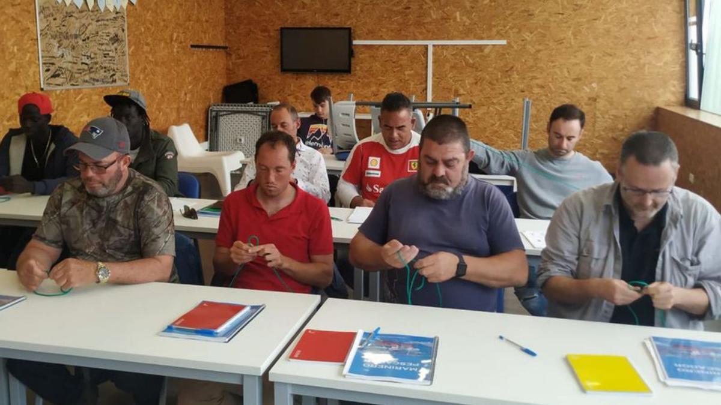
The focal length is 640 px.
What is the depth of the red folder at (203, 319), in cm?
192.6
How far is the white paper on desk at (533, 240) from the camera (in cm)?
292.2
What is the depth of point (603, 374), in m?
1.592
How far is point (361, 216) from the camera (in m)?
3.328
